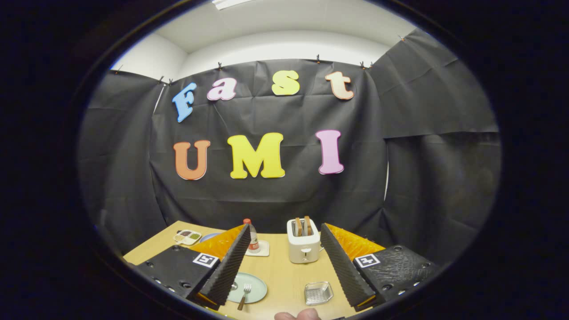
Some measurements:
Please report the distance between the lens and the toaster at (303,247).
About 439 mm.

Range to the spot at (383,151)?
Roughly 783 mm from the viewpoint.

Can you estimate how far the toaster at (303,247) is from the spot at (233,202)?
Roughly 581 mm.

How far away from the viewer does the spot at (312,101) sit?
859 mm, roughly.

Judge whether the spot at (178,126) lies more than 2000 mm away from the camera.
No.

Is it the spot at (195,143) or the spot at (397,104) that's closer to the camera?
The spot at (397,104) is closer.

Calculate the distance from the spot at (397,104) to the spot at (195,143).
Around 1354 mm.

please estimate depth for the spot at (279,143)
I'd estimate 864 mm.

